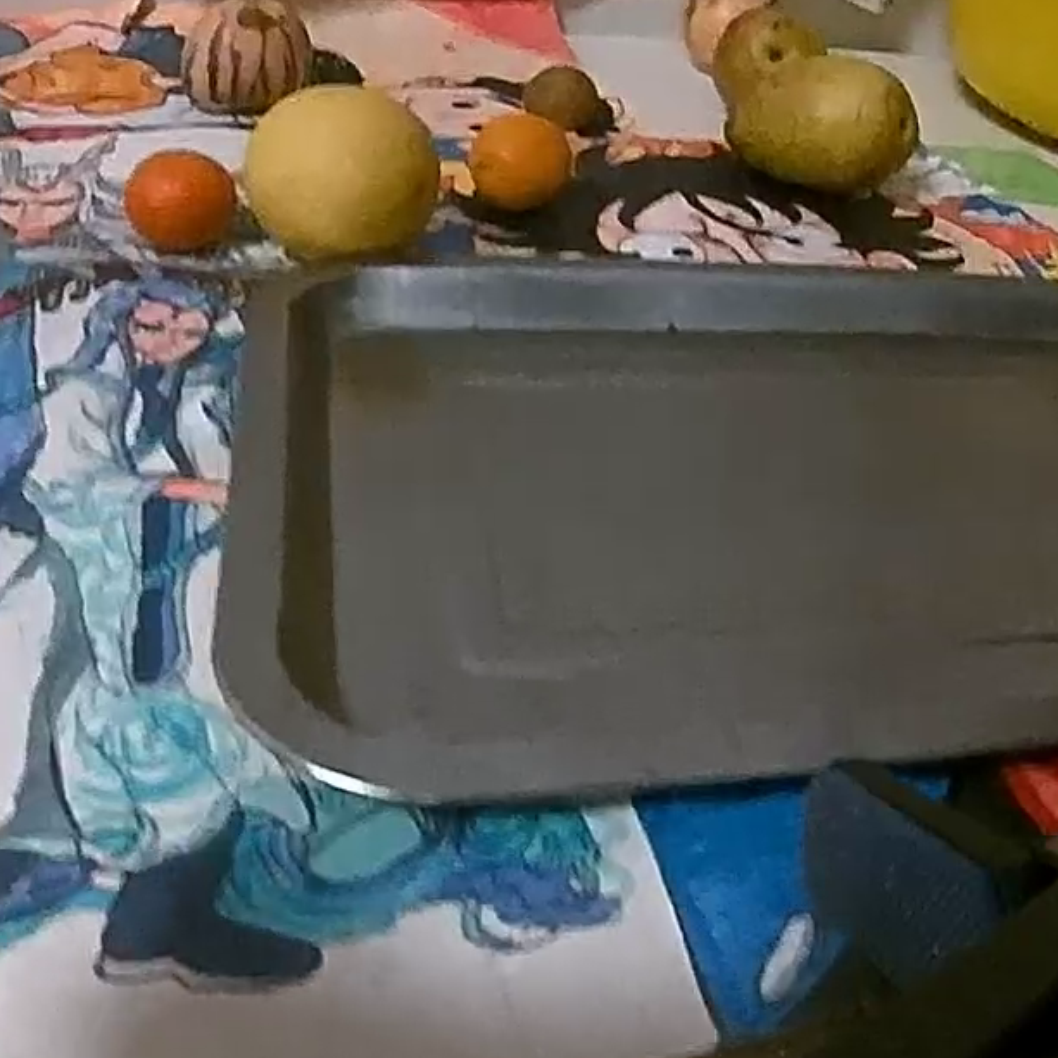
how far away is the lemon from the camera in this shot
Answer:
358 millimeters
Find the true width of the lemon.
Answer:
59 millimeters
